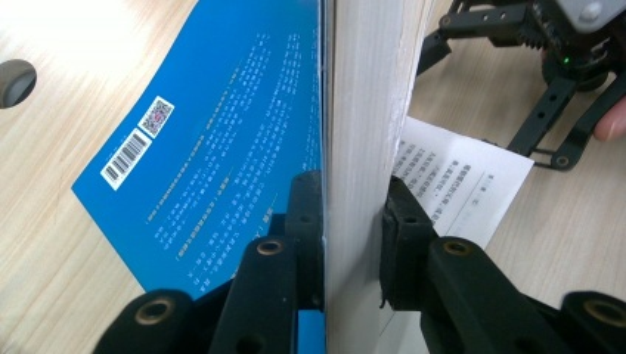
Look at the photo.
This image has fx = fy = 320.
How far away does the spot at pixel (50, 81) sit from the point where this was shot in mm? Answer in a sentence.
Looking through the camera, the spot at pixel (50, 81) is about 282 millimeters away.
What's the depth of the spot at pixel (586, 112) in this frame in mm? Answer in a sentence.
Looking through the camera, the spot at pixel (586, 112) is about 164 millimeters away.
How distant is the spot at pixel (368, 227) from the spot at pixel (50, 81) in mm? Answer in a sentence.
The direct distance between the spot at pixel (50, 81) and the spot at pixel (368, 227) works out to 330 millimeters.
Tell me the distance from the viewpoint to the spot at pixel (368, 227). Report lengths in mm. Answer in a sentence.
Looking through the camera, the spot at pixel (368, 227) is about 87 millimeters away.
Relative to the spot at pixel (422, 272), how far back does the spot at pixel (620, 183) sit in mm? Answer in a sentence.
Seen from the camera, the spot at pixel (620, 183) lies further off than the spot at pixel (422, 272) by about 153 millimeters.
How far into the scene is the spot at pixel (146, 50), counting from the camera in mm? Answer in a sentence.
The distance between the lens and the spot at pixel (146, 50) is 284 millimeters.
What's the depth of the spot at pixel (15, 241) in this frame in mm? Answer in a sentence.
Looking through the camera, the spot at pixel (15, 241) is about 246 millimeters away.
